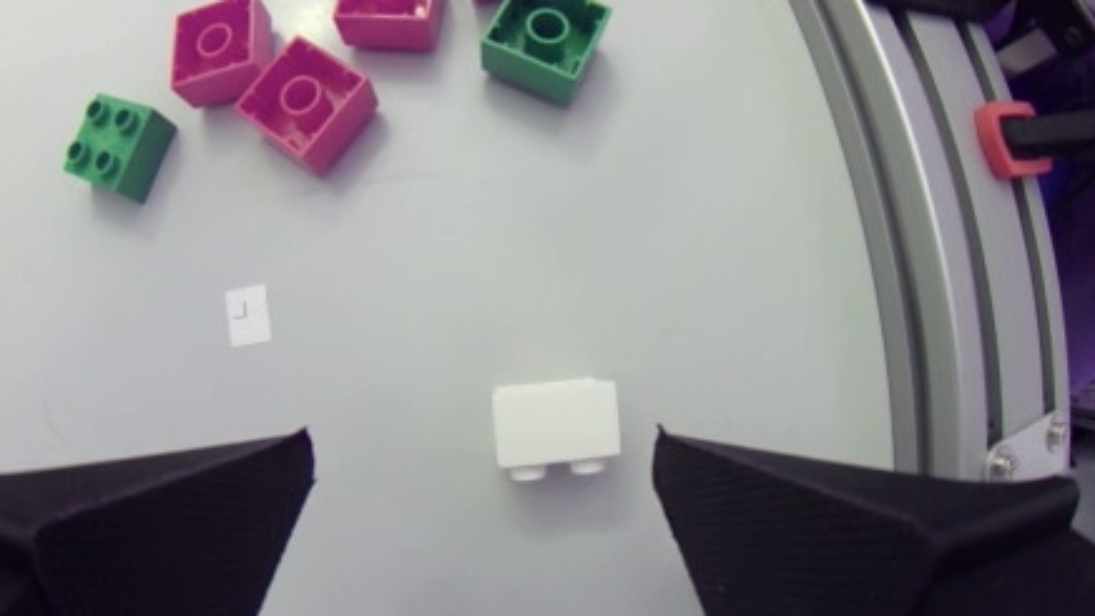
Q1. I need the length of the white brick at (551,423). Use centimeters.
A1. Roughly 3.1 cm.

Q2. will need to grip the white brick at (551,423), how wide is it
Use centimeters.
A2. Roughly 2.1 cm.

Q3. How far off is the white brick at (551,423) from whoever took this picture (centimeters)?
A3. Roughly 14.1 cm.

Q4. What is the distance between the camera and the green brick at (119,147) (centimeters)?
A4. Roughly 16.2 cm.

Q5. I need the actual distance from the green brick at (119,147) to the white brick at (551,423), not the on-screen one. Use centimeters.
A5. Roughly 16.6 cm.

